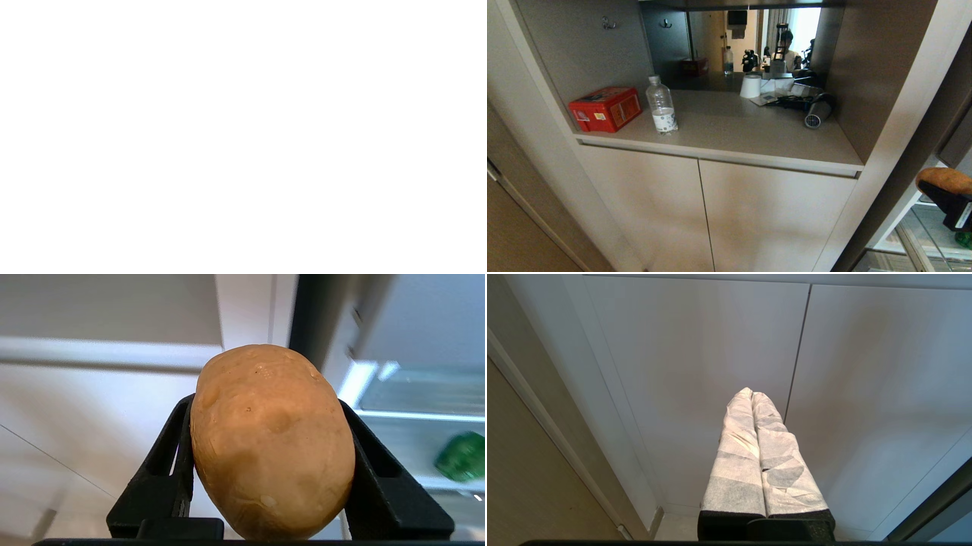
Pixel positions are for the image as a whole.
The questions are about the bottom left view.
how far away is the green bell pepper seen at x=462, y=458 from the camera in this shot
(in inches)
I'd estimate 15.8 in.
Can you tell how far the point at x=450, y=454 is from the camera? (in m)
Depth: 0.417 m.
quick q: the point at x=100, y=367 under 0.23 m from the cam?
No
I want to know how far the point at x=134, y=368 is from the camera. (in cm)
It's 31.3 cm away.
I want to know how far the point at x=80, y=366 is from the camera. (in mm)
Approximately 318 mm.
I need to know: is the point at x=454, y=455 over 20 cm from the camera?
Yes
